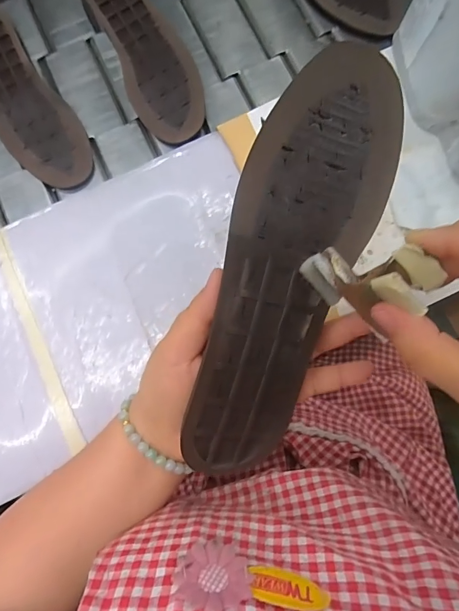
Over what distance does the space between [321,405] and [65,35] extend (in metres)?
0.55

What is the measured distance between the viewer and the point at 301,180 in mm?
221

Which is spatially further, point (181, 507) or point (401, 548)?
point (181, 507)

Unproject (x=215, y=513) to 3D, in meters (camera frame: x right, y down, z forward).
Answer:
(-0.009, 0.130, 0.241)

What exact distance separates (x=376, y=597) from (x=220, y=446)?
4.26 inches

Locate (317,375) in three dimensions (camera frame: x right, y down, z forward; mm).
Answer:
(57, 45, 249)

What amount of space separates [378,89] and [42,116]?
0.40 m

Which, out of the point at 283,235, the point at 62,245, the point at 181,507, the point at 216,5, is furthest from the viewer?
the point at 216,5

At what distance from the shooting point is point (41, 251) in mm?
382

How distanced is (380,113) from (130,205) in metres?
0.25

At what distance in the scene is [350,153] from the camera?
22.6 centimetres

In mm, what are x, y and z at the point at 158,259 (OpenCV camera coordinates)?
(-70, -46, 379)

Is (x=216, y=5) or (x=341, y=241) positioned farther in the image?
(x=216, y=5)

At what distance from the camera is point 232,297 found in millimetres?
213

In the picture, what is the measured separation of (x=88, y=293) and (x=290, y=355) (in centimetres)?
22.8

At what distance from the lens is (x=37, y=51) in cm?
47.1

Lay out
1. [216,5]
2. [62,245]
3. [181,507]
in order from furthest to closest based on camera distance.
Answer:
1. [216,5]
2. [62,245]
3. [181,507]

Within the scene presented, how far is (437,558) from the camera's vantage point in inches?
8.16

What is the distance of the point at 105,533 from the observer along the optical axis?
0.24 metres

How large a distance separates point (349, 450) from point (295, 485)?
12.0 cm

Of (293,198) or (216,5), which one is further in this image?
(216,5)

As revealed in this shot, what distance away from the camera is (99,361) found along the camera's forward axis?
1.209 feet

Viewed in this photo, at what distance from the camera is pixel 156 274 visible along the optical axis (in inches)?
14.87
